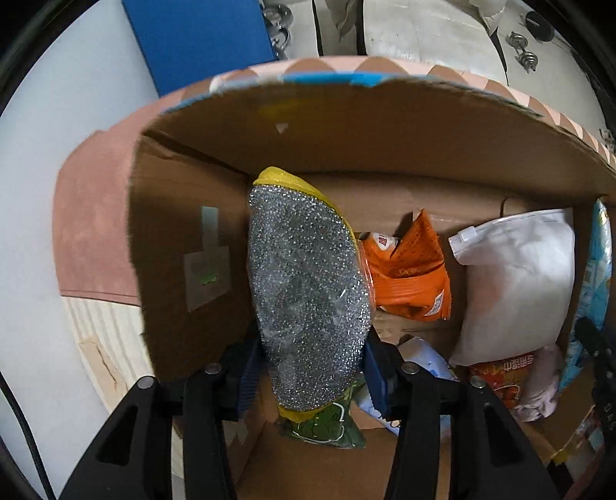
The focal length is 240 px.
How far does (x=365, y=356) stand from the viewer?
93 millimetres

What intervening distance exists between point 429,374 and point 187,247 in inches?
4.61

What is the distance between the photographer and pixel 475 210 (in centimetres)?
13.7

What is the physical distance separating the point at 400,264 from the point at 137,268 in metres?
0.13

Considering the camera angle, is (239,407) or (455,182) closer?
(239,407)

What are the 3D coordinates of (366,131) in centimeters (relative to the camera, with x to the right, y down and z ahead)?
(2.2, -5.0, 7.9)

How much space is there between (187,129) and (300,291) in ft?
0.25

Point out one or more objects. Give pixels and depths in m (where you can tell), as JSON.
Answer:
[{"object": "green packet", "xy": [327, 423], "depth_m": 0.134}, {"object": "orange snack packet", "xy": [408, 277]}, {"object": "large white pouch", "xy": [512, 285]}, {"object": "red packet", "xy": [501, 381]}]

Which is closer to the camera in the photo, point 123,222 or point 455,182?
point 455,182

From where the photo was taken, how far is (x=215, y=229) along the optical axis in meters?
0.13

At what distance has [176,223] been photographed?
95mm

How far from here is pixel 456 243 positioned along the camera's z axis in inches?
4.83

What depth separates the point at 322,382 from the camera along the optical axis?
0.09m

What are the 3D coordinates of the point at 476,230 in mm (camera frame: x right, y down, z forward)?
(102, -19, 117)

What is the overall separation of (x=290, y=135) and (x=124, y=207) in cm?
21.2

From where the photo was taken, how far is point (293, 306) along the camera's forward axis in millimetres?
88

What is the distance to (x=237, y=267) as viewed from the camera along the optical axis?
15.5 cm

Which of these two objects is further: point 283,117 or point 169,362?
point 169,362
